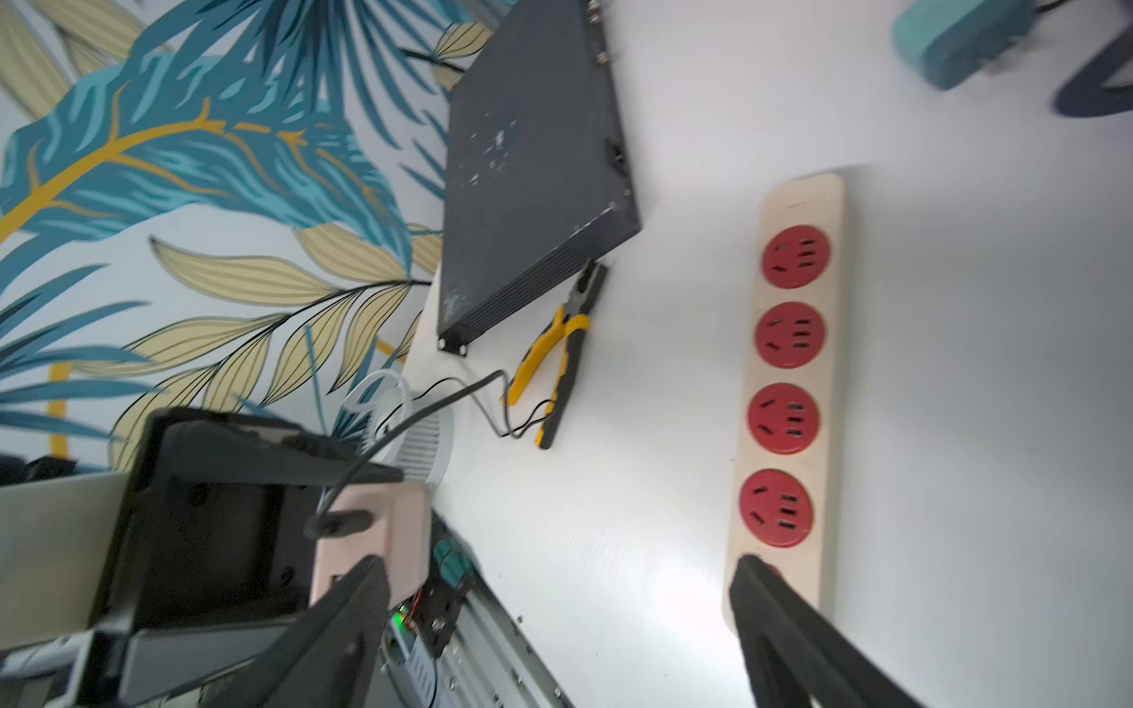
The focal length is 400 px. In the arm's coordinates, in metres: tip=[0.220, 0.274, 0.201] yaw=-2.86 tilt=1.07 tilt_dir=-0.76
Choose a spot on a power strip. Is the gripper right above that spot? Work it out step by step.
Power strip: at (781, 490)
Spot straight below the gripper: (774, 550)
Error right in the picture ≈ 0.009 m
Error up in the picture ≈ 0.028 m
Picture right, in the arm's axes = (cos(yaw), sin(yaw)) = (cos(-2.86), sin(-2.86)) = (-0.961, -0.278)
Picture up, in the arm's axes = (-sin(yaw), cos(yaw)) = (0.278, -0.961)
Move = error right * picture right + error up * picture up = 0.009 * (-0.961, -0.278) + 0.028 * (0.278, -0.961) = (-0.001, -0.029) m
Target = tip + move = (0.220, 0.274) + (-0.001, -0.029) = (0.219, 0.245) m
Length of the move = sqrt((-0.001)^2 + (-0.029)^2) = 0.029 m
Lined up (within 0.02 m)? 0.029 >= 0.02, so no
